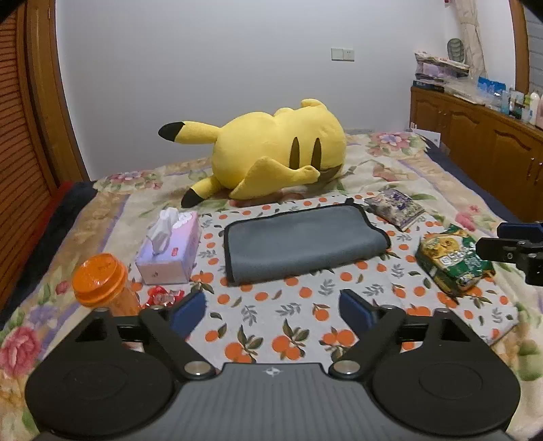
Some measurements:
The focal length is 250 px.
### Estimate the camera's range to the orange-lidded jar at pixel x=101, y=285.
Maybe 9.4 inches.

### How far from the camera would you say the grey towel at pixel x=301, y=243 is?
Roughly 18.4 inches.

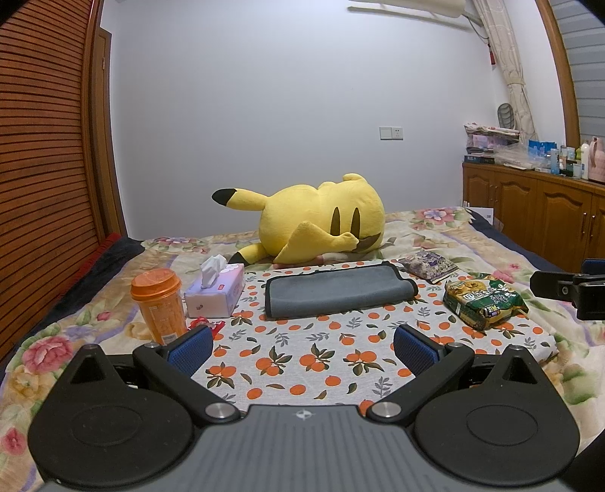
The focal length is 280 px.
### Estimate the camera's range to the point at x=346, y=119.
Maybe 66.4 inches.

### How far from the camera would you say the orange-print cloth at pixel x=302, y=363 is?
Roughly 15.3 inches.

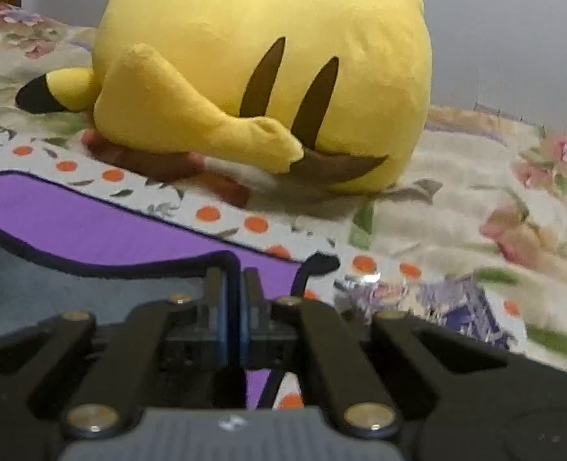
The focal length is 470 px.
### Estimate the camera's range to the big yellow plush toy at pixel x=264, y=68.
Maybe 17.2 inches.

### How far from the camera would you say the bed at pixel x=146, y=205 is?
Roughly 15.3 inches.

